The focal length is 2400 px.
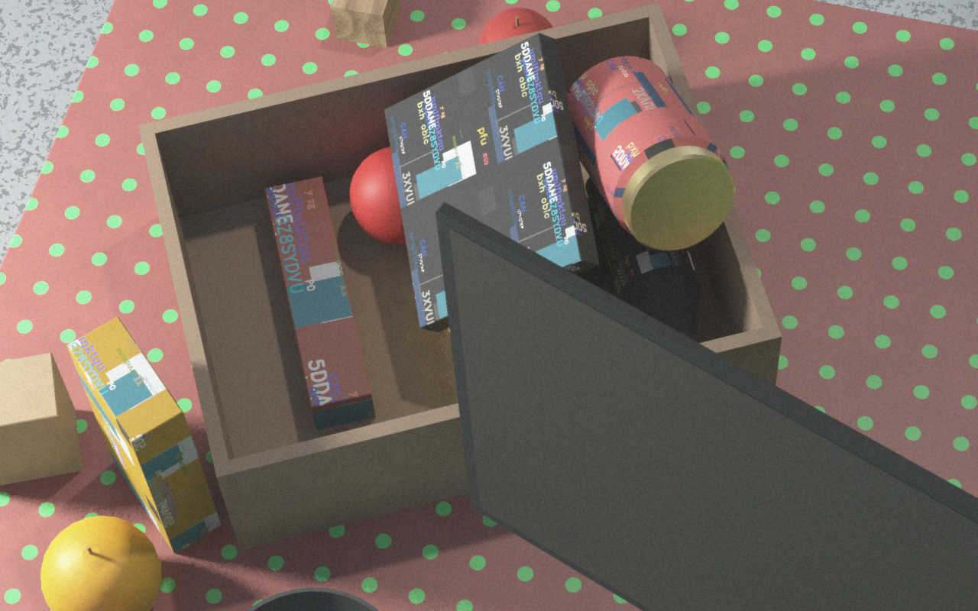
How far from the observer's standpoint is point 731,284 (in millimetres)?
1734

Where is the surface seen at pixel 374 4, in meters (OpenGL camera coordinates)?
(-0.092, 0.241, -1.912)

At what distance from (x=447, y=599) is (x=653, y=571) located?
248 millimetres

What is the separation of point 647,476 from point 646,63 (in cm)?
43.9

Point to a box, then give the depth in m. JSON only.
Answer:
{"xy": [319, 304], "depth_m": 1.778}

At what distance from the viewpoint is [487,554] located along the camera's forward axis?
5.626 ft

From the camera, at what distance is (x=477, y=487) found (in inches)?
61.64

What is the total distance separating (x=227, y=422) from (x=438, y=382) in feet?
0.522

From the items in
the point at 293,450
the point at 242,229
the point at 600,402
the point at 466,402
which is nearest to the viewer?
the point at 600,402

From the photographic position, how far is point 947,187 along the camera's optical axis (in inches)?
72.94

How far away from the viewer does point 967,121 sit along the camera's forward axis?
6.176 ft

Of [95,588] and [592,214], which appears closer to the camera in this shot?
[95,588]

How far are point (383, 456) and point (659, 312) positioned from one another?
23.3cm

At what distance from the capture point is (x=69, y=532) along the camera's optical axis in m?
1.661

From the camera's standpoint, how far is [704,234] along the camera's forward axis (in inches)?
65.99

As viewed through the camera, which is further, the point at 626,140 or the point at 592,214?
the point at 592,214

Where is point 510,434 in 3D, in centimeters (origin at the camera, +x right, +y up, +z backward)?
(1.3, -7.8, -146.0)

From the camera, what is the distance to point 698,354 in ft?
4.037
